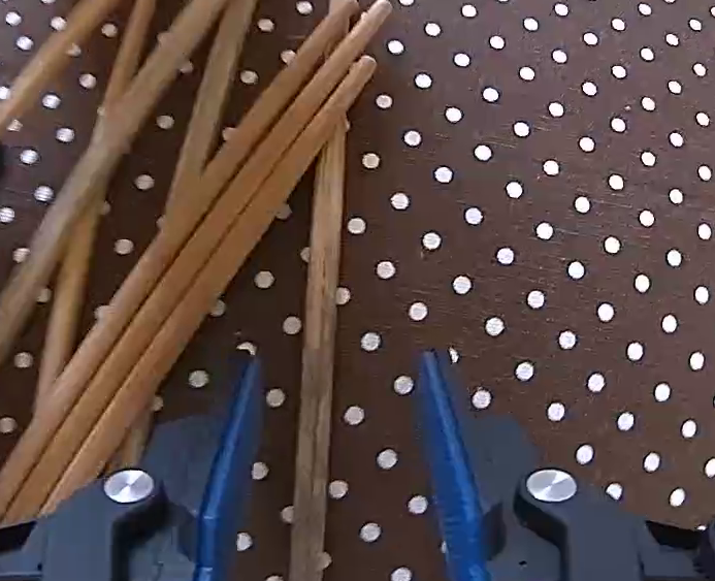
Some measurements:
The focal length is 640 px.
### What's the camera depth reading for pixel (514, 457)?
Looks like 9.1 centimeters.

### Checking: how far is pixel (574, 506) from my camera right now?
Approximately 7.8 centimeters.

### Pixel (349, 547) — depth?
13.1 centimeters or so.

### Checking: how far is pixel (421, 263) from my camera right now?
Estimated at 14.3 centimeters.

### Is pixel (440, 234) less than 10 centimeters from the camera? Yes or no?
No.

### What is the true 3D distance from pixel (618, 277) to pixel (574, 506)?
I'd say 8.1 centimeters.

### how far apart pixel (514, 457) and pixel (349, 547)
5.6 centimeters

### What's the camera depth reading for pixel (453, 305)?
The camera is 14.2 centimeters from pixel (453, 305).

